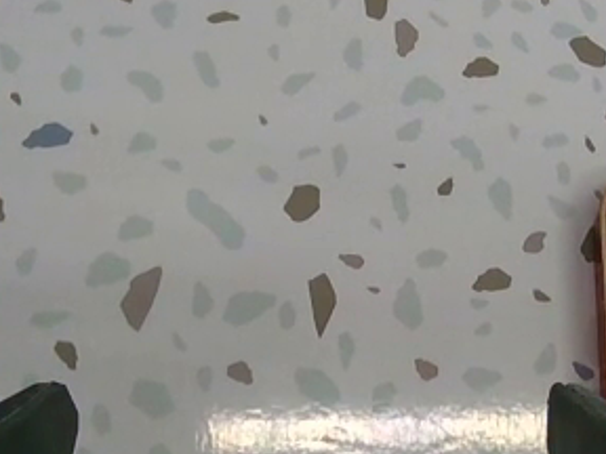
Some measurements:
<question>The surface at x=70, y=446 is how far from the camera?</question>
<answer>Roughly 0.148m.</answer>
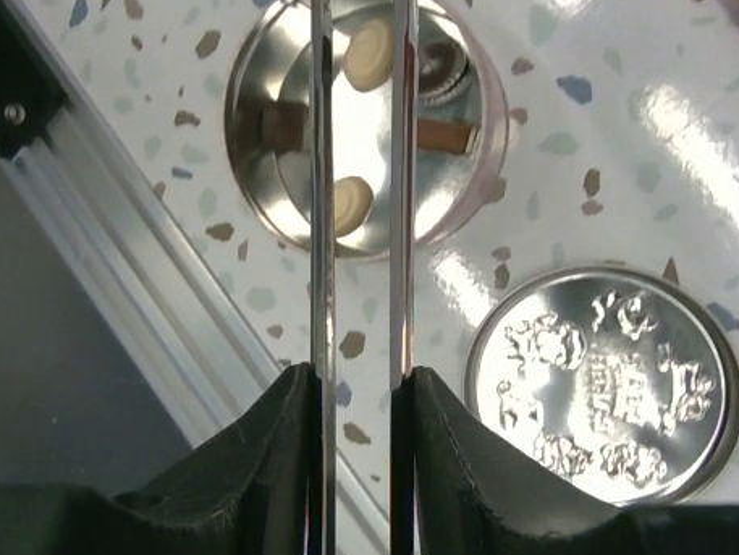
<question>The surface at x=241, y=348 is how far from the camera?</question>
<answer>Roughly 0.408m.</answer>
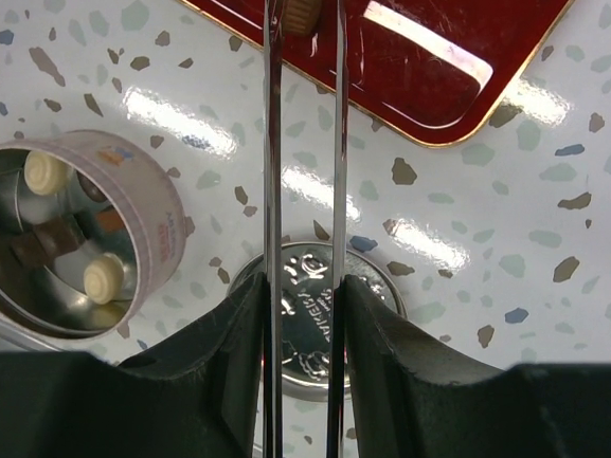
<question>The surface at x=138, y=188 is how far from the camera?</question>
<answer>Roughly 0.263m.</answer>
